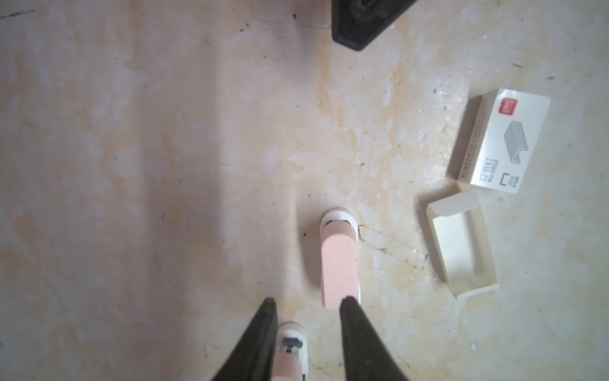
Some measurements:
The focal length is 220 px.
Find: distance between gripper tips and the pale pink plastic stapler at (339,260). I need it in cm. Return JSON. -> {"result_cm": 4}
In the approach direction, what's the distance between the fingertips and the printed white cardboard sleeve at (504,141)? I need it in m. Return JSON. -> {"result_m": 0.06}
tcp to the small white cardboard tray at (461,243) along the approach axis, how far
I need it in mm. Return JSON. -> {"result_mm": 60}
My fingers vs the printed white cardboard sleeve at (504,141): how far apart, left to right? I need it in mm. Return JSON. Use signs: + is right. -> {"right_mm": 120}
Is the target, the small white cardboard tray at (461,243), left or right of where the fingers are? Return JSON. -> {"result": "right"}
